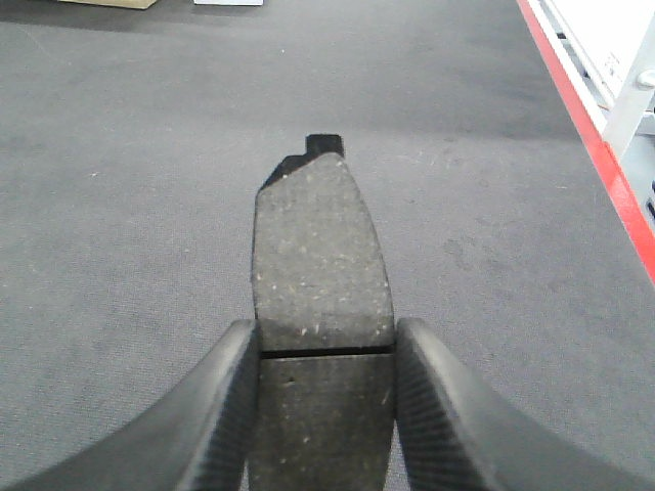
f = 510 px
Input: Camera-to-spot at 631,301 range?
Output: 47.7 cm
Input: the depth at the spot at 189,448?
Output: 6.7 cm
Input: camera to the spot at 410,141 longer than camera to the spot at 342,472? Write 1 for yes and 0 for no.
Output: 1
Input: Depth reading at the spot at 470,17?
Output: 103.3 cm
Input: How far is the spot at 114,144 from where the picture was taken?
Output: 65.0 cm
Input: How far are the spot at 631,301 and the spot at 114,144 from each other?
Output: 61.0 cm
Input: please estimate depth for the spot at 156,205
Output: 56.2 cm
Input: I'm wondering how far the spot at 342,472 is from the spot at 189,448.
Output: 6.6 cm
